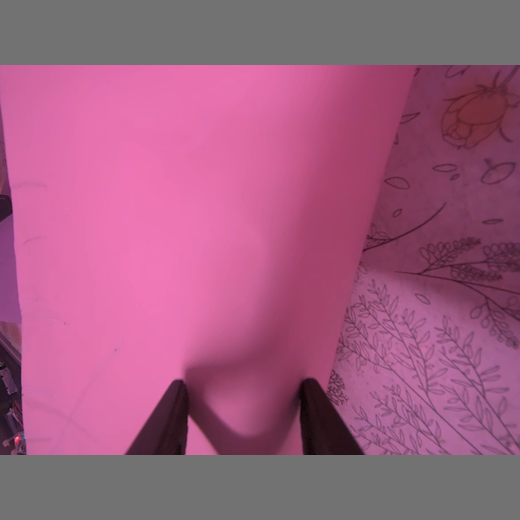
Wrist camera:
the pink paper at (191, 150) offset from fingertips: 0.5 inches to the left, 2.7 inches up and 0.7 inches forward.
